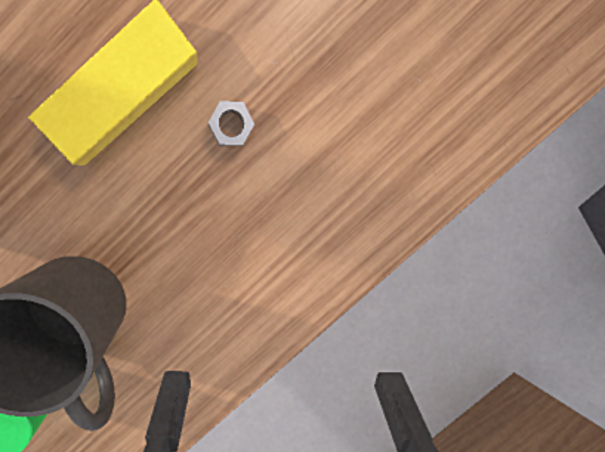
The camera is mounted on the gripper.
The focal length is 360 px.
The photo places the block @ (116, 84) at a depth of 8.2 inches.
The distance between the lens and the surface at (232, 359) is 10.7 inches.
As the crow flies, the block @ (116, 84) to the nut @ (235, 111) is 2.9 inches.
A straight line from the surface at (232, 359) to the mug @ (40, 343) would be 5.5 inches long.
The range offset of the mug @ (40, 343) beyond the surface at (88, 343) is 2.1 inches.
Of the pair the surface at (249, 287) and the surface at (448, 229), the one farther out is the surface at (448, 229).
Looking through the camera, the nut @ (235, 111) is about 9.5 inches away.
